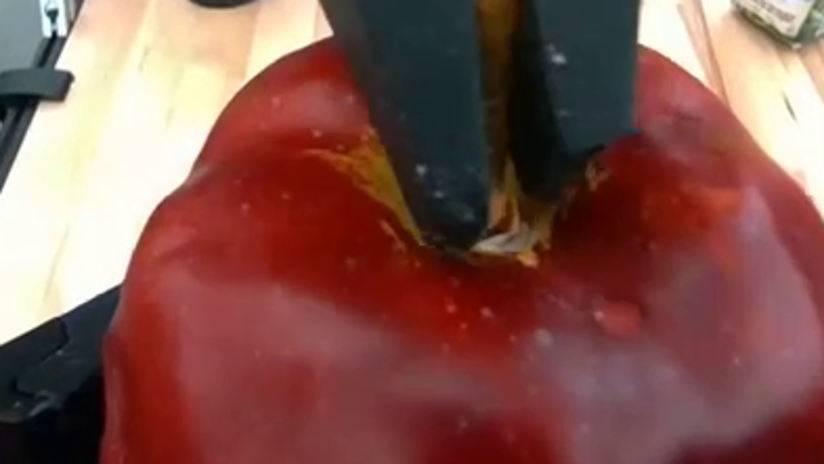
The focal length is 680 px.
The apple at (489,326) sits 0.05 meters from the gripper's fingertips.
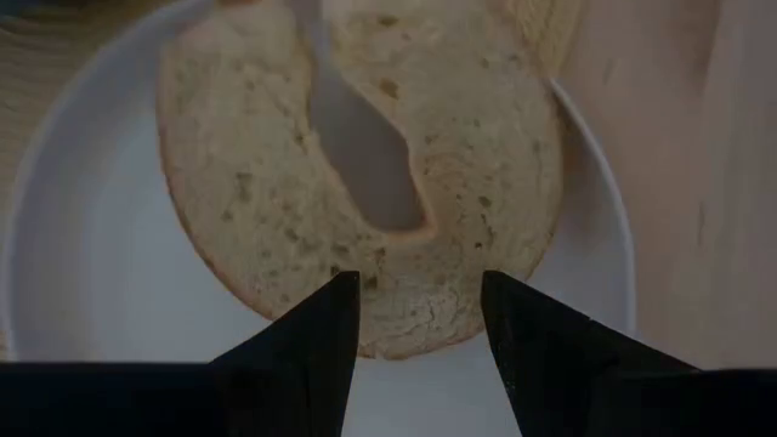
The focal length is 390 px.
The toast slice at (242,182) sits 0.06 meters from the gripper's fingertips.
